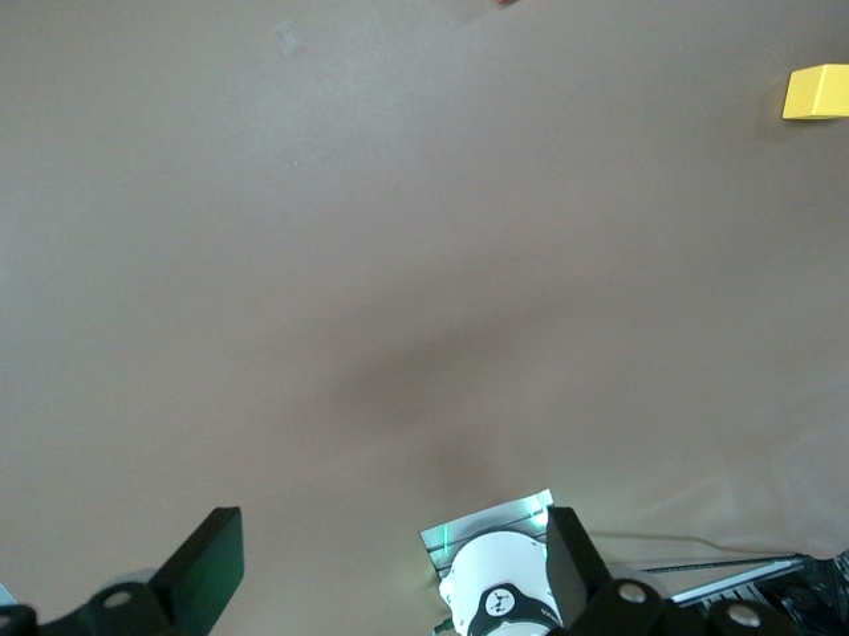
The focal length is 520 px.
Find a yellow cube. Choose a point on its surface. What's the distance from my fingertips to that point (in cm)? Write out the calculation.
Where the fingertips would meet: at (396, 517), depth ≈ 16.4 cm
Yellow cube: at (817, 92), depth ≈ 54.4 cm
Forward = object depth − fingertip depth = 54.4 − 16.4 = 38.0 cm
Right of the fingertips ≈ 42.5 cm
Down from the fingertips ≈ -30.9 cm
Total distance = √(forward² + right² + down²) = √(38.0² + 42.5² + (-30.9)²) = 64.8 cm
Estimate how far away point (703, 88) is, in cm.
56.8
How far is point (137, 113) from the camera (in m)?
0.551
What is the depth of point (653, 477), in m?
0.723
